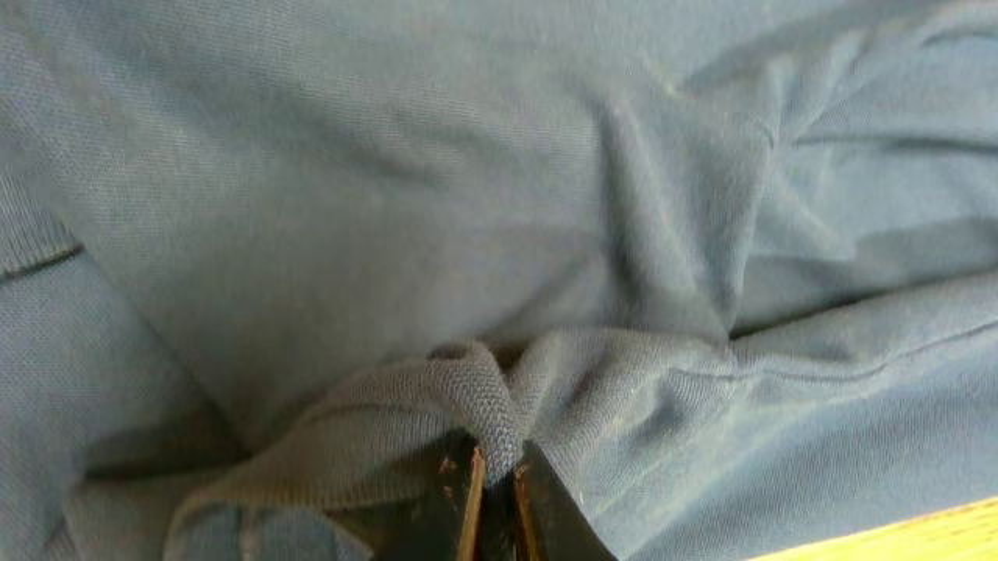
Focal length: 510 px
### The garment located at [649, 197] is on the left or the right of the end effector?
right

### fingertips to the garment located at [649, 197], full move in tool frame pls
right 4.9 centimetres, up 2.4 centimetres and forward 8.9 centimetres

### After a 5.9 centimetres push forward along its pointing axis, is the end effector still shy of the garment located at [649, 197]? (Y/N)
Y

